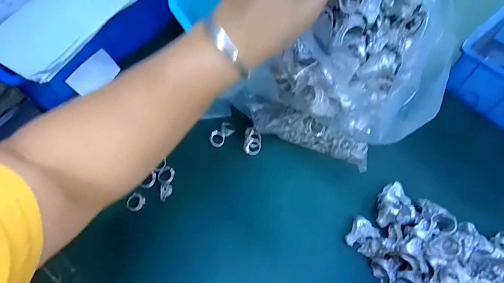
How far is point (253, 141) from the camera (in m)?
0.413
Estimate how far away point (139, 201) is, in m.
0.372
